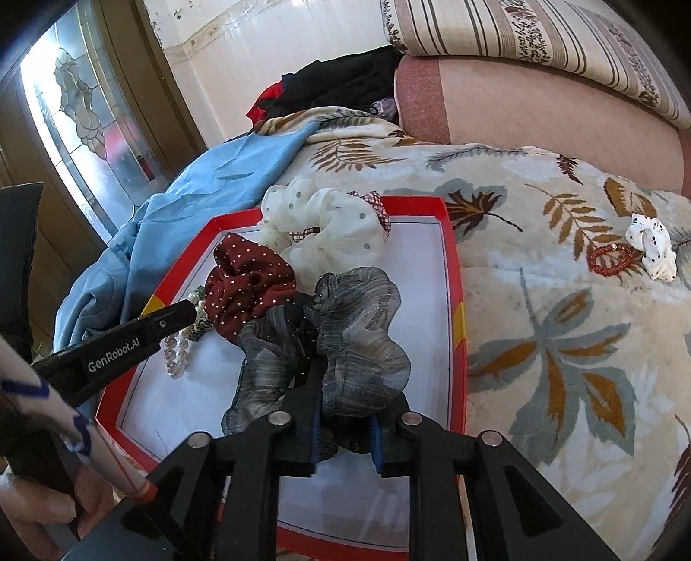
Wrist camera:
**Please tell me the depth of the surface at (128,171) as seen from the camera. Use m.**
Somewhere near 0.645 meters.

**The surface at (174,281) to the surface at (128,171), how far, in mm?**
That's roughly 842 millimeters.

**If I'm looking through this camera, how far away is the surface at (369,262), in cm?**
Somewhere near 17.5 centimeters.

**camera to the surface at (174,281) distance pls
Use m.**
Its depth is about 0.240 meters.

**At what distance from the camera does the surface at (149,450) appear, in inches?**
Maybe 5.5 inches.

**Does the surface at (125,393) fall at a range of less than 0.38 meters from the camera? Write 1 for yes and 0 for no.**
1

